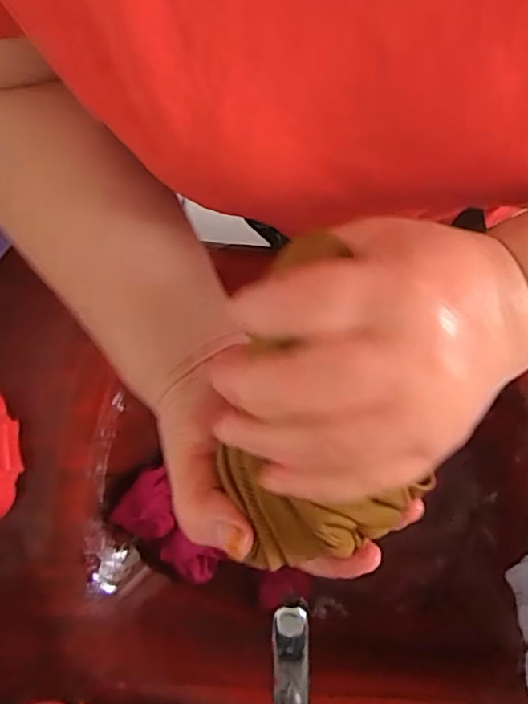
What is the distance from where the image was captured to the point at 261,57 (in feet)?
0.723

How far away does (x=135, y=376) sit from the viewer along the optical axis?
32.3cm

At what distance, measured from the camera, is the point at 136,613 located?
0.588 metres

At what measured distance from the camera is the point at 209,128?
0.243 m

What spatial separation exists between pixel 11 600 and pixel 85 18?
565 mm

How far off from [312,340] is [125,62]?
0.136 m

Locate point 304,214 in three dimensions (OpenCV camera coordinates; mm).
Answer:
(21, -69, 278)

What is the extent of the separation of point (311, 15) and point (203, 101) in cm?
5.6

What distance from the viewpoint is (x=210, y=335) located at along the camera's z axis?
33.2cm

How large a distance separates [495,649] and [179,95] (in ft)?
1.827

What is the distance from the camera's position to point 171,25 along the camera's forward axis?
21.3 cm

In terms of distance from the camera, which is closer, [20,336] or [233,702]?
[233,702]

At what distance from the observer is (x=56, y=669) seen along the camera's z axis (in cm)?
55.6

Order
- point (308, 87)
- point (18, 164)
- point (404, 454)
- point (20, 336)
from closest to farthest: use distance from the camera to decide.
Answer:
point (404, 454)
point (308, 87)
point (18, 164)
point (20, 336)

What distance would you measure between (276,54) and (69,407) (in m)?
0.469

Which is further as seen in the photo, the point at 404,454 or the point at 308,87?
the point at 308,87

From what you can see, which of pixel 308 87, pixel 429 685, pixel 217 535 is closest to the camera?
pixel 308 87

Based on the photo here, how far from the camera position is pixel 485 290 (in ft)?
0.687

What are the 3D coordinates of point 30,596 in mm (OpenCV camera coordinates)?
(-222, 235, 623)

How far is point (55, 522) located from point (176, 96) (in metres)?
0.474

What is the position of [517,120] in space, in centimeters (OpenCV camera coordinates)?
(10.4, -9.6, 21.7)

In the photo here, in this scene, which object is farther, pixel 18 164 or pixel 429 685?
pixel 429 685

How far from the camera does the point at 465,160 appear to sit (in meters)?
0.239
